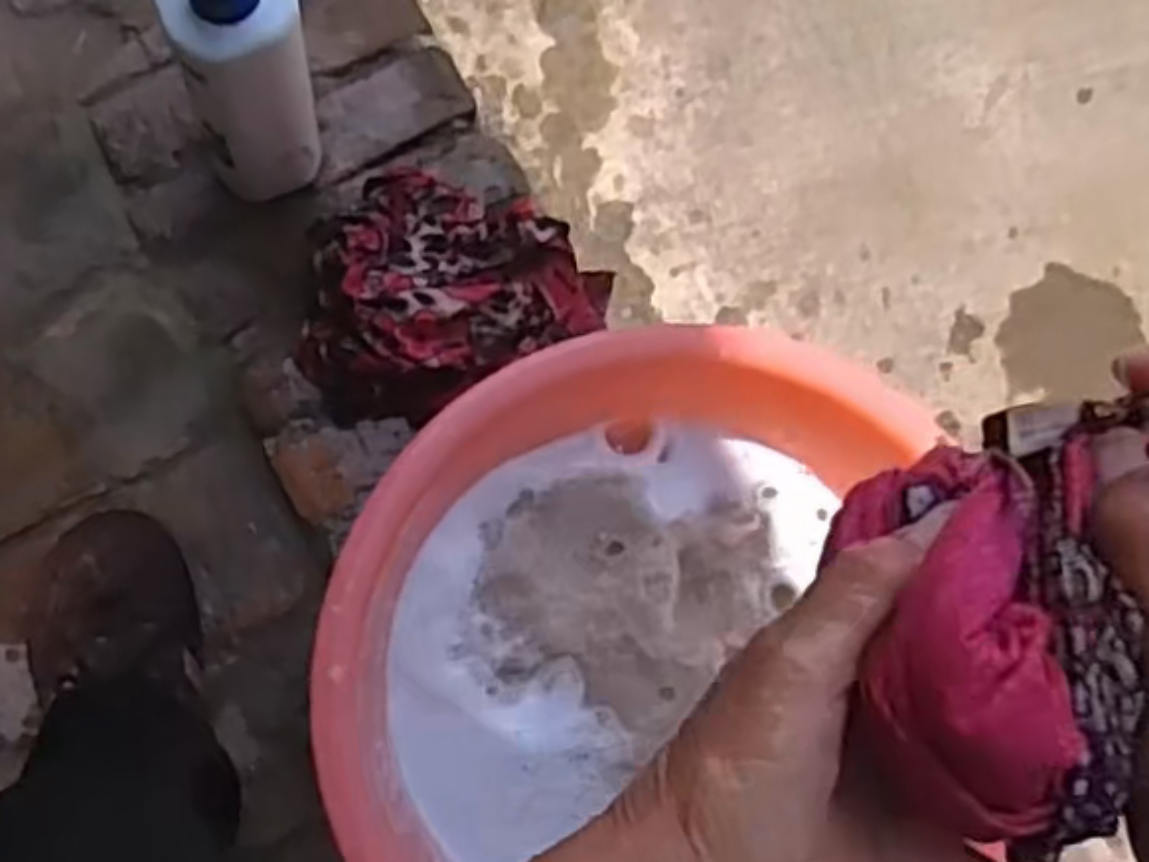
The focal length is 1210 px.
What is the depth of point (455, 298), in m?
0.69
